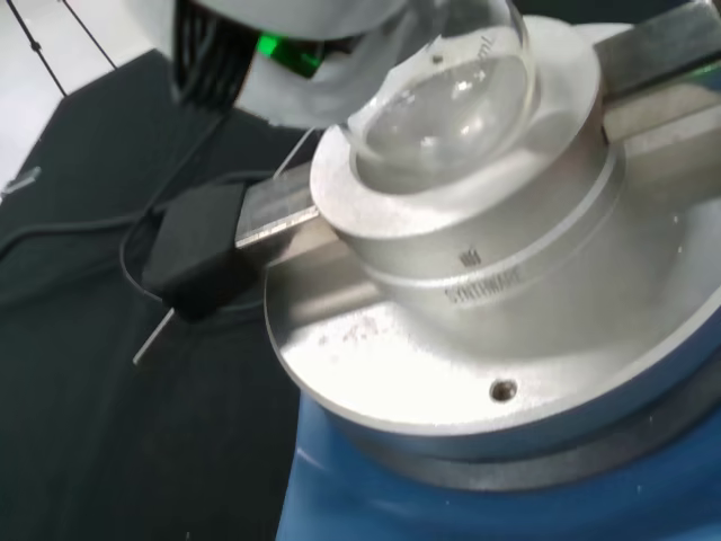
- Which sits further from the lens, the spot at pixel (52, 246) or the spot at pixel (535, 80)? Answer in a sentence.
- The more distant is the spot at pixel (52, 246).
- Which sits further from the lens, the spot at pixel (697, 348) or the spot at pixel (309, 283)? Answer in a sentence.
- The more distant is the spot at pixel (309, 283).
- Guess how far the spot at pixel (659, 468) is from the lens. Answer in a sentence.
- It's roughly 0.159 meters from the lens.
